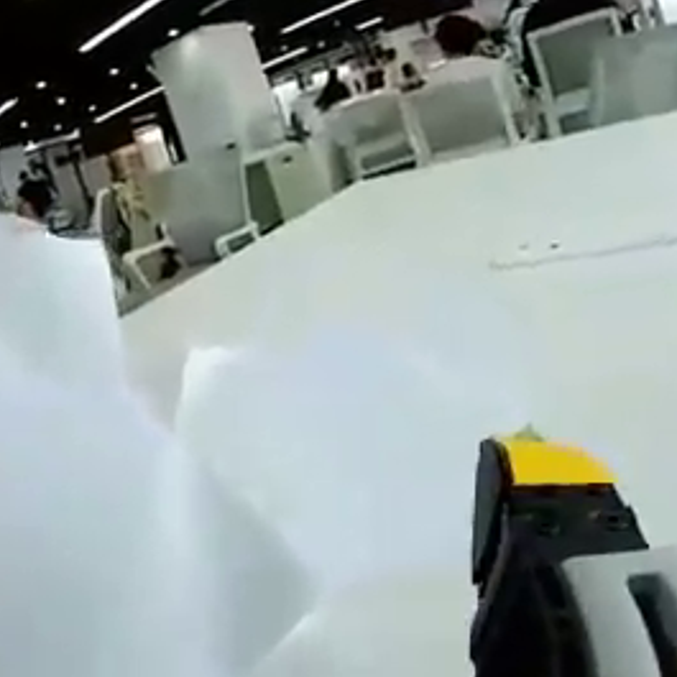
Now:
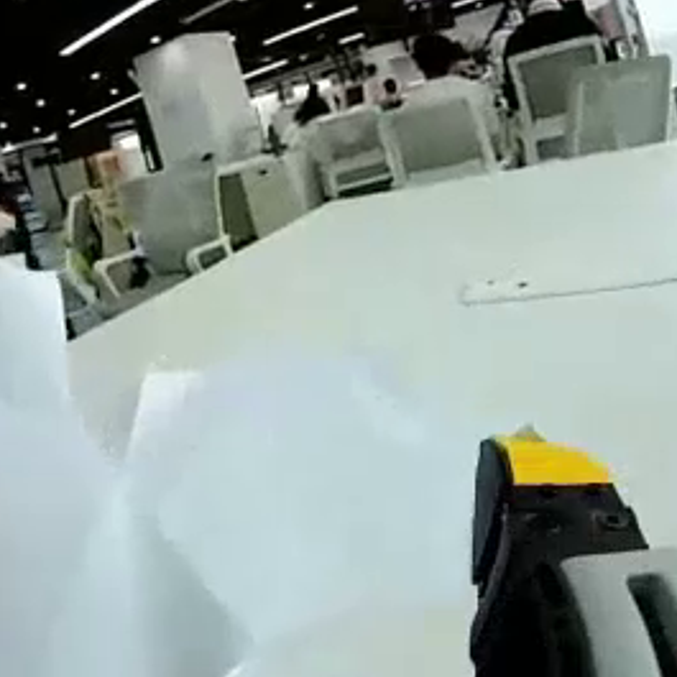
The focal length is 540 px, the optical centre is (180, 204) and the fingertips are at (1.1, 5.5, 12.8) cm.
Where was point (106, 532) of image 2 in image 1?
[160, 502]
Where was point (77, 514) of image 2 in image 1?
[131, 485]
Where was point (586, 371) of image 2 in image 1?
[618, 328]
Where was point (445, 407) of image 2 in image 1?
[483, 373]
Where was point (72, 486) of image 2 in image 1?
[125, 457]
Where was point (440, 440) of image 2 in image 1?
[481, 402]
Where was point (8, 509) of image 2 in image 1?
[64, 476]
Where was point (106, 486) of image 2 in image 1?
[158, 457]
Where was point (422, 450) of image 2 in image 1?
[469, 409]
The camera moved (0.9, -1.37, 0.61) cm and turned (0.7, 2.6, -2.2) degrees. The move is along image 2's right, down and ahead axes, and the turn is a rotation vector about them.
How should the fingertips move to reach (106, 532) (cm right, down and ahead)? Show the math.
In image 1: (160, 502)
Lens distortion: too large to triangulate
Depth ≈ 19.1 cm
Right of the camera ≈ -3.0 cm
Down from the camera ≈ 13.5 cm
From the fingertips = (right, down, depth) - fingertips = (-3.0, 13.5, 19.1) - (1.1, 5.5, 12.8) = (-4.1, 8.0, 6.3) cm
If I closed now, would that point be between the fingertips? no
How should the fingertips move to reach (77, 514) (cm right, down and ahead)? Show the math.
In image 1: (131, 485)
Lens distortion: too large to triangulate
Depth ≈ 19.6 cm
Right of the camera ≈ -4.3 cm
Down from the camera ≈ 13.0 cm
From the fingertips = (right, down, depth) - fingertips = (-4.3, 13.0, 19.6) - (1.1, 5.5, 12.8) = (-5.4, 7.5, 6.8) cm
If I closed now, would that point be between the fingertips? no
